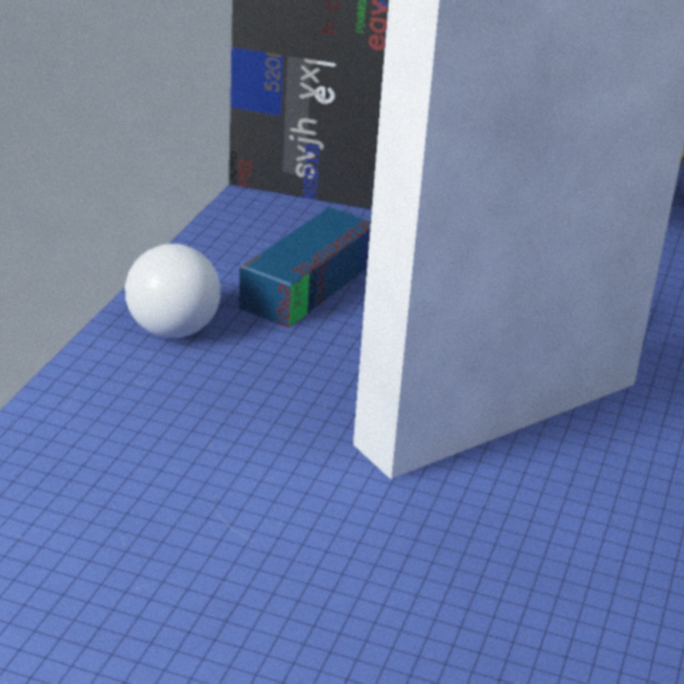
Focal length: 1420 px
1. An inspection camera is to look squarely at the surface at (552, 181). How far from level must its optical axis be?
0 deg
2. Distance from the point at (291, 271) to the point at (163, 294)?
0.07 meters
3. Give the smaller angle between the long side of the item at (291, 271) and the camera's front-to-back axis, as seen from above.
30 deg
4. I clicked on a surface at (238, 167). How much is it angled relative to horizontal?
90 deg
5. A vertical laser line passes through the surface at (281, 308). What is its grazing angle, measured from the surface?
0 deg
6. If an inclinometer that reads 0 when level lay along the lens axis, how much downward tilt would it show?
33 deg
